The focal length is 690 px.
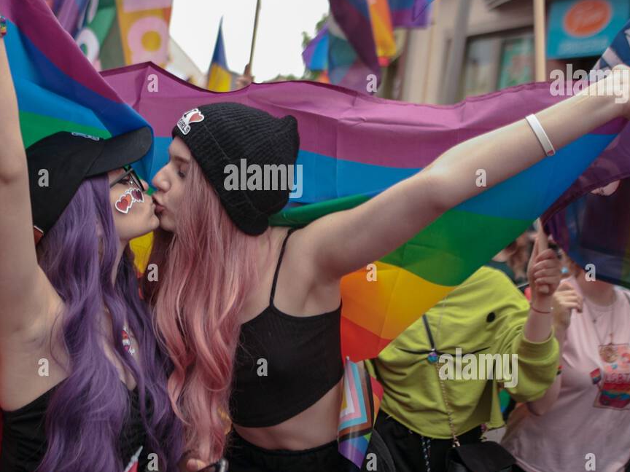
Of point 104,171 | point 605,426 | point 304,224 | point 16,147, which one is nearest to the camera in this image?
point 16,147

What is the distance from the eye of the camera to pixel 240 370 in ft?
6.24

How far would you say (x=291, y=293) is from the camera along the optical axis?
1915mm

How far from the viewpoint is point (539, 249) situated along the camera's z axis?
8.65 feet

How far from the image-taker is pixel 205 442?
73.2 inches

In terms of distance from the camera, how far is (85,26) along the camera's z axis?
13.8 ft

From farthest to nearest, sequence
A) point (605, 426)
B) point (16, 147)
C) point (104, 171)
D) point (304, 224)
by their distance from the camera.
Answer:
point (605, 426)
point (304, 224)
point (104, 171)
point (16, 147)

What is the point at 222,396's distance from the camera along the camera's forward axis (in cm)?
188

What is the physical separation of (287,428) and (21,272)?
2.84ft

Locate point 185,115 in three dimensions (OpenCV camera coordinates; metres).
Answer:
(-0.38, -0.35, 1.97)

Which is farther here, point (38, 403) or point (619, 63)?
point (619, 63)

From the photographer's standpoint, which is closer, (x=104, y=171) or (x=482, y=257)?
(x=104, y=171)

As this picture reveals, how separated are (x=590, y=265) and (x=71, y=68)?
1972mm

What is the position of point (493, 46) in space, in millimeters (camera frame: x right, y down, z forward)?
(2896, -3104, 11418)

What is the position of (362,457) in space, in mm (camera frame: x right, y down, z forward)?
(135, 638, 2025)

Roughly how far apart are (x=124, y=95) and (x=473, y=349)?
1.67 m

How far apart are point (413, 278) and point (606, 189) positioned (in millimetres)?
799

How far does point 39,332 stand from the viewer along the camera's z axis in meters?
1.61

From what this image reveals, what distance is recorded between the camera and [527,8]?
10361mm

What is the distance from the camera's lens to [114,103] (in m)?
1.90

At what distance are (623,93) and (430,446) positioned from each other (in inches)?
59.7

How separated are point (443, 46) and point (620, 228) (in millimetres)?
11576

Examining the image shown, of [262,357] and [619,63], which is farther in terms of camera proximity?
[619,63]
